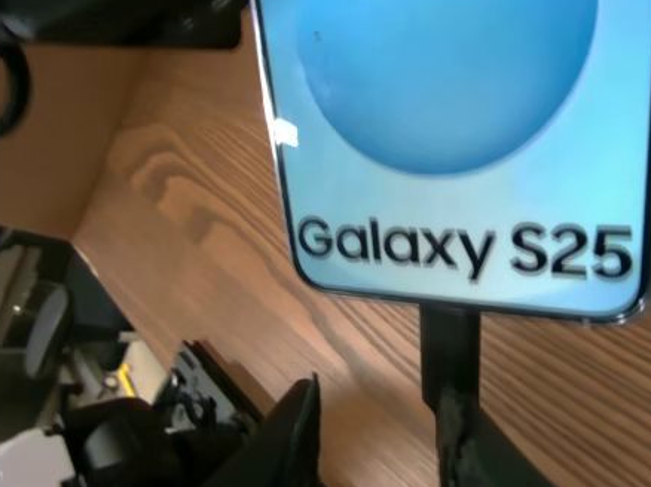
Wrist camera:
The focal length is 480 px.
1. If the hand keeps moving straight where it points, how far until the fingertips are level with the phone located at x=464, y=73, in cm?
About 1.0 cm
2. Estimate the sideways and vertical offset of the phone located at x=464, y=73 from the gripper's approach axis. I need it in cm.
Right by 1.4 cm / up by 6.1 cm
